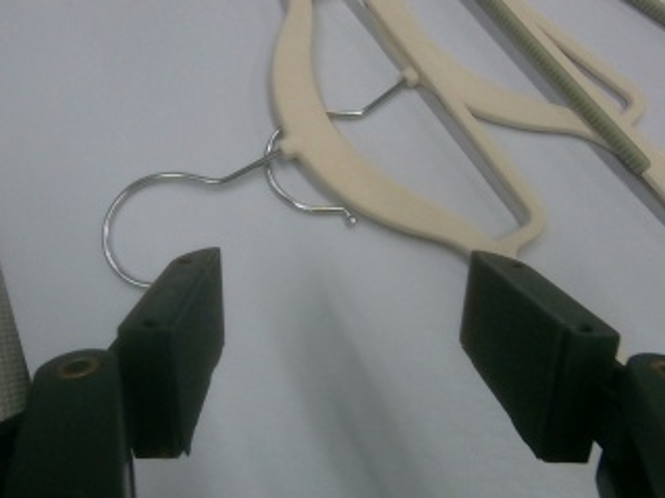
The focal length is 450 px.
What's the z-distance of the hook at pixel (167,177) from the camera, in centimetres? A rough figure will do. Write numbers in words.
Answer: Eighteen centimetres
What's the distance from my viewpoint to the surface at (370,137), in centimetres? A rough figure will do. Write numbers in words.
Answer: Nineteen centimetres
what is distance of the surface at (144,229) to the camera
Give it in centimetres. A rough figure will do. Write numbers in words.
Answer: Seventeen centimetres
